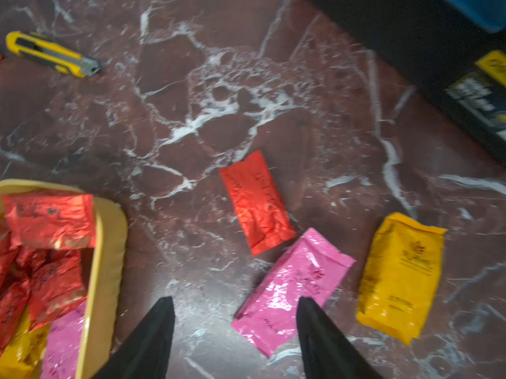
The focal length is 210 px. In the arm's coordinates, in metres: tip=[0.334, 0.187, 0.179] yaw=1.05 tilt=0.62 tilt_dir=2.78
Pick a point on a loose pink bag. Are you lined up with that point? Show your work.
Loose pink bag: pixel (291, 288)
Where the gripper would land, going straight down: (250, 253)
Offset right in the image ≈ 0.043 m
Offset up in the image ≈ -0.026 m
Image right, in the arm's axes = (cos(yaw), sin(yaw)) = (cos(1.05), sin(1.05)) = (0.498, 0.867)
Image up, in the arm's axes = (-sin(yaw), cos(yaw)) = (-0.867, 0.498)
Move = offset right × image right + offset up × image up = 0.043 × (0.498, 0.867) + (-0.026) × (-0.867, 0.498) = (0.044, 0.024) m
New position = tip + move = (0.334, 0.187) + (0.044, 0.024) = (0.378, 0.211) m
Distance to move = √(0.044² + 0.024²) = 0.050 m
Lined up (within 0.02 m)? 0.050 ≥ 0.02, so no
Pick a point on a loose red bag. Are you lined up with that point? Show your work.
Loose red bag: pixel (256, 203)
Where the gripper would land, going straight down: (250, 253)
Offset right in the image ≈ 0.008 m
Offset up in the image ≈ 0.054 m
Image right, in the arm's axes = (cos(yaw), sin(yaw)) = (cos(1.05), sin(1.05)) = (0.498, 0.867)
Image up, in the arm's axes = (-sin(yaw), cos(yaw)) = (-0.867, 0.498)
Move = offset right × image right + offset up × image up = 0.008 × (0.498, 0.867) + 0.054 × (-0.867, 0.498) = (-0.043, 0.034) m
New position = tip + move = (0.334, 0.187) + (-0.043, 0.034) = (0.291, 0.221) m
Distance to move = √((-0.043)² + 0.034²) = 0.055 m
Lined up (within 0.02 m)? 0.055 ≥ 0.02, so no
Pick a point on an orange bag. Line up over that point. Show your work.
Orange bag: pixel (401, 279)
Where the gripper would land, going straight down: (250, 253)
Offset right in the image ≈ 0.146 m
Offset up in the image ≈ -0.014 m
Image right, in the arm's axes = (cos(yaw), sin(yaw)) = (cos(1.05), sin(1.05)) = (0.498, 0.867)
Image up, in the arm's axes = (-sin(yaw), cos(yaw)) = (-0.867, 0.498)
Move = offset right × image right + offset up × image up = 0.146 × (0.498, 0.867) + (-0.014) × (-0.867, 0.498) = (0.085, 0.120) m
New position = tip + move = (0.334, 0.187) + (0.085, 0.120) = (0.419, 0.307) m
Distance to move = √(0.085² + 0.120²) = 0.147 m
Lined up to begin with (within 0.02 m)? 0.147 ≥ 0.02, so no
